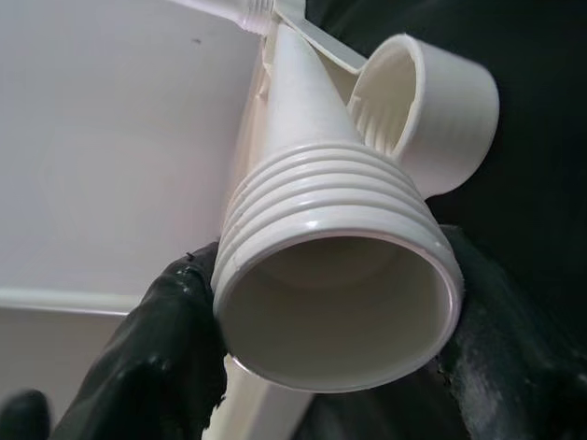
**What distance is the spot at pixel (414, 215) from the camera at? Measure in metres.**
I'd say 0.066 metres.

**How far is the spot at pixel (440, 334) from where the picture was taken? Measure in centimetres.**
Approximately 7.0 centimetres.

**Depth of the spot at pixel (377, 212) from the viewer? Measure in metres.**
0.063 metres from the camera.

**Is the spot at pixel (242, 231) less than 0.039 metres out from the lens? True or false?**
false

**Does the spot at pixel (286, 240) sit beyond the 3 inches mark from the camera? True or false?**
false

